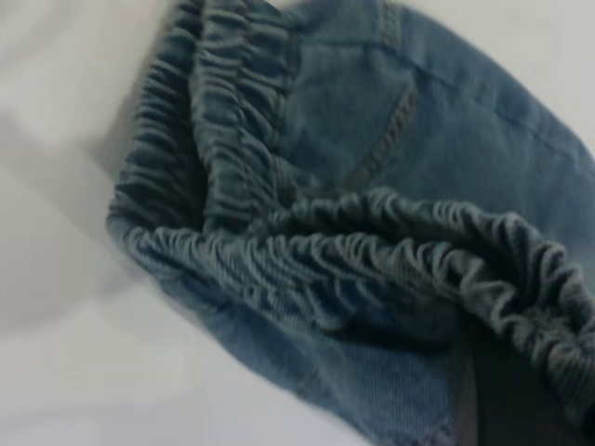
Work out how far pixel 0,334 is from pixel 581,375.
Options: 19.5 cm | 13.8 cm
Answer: 19.5 cm
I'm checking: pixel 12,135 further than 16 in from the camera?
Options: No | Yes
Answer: No
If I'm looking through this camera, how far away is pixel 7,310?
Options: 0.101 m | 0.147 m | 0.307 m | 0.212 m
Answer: 0.212 m
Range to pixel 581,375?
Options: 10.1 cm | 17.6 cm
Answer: 10.1 cm
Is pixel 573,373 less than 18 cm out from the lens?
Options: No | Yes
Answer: Yes
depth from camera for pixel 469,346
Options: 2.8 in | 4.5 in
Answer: 4.5 in
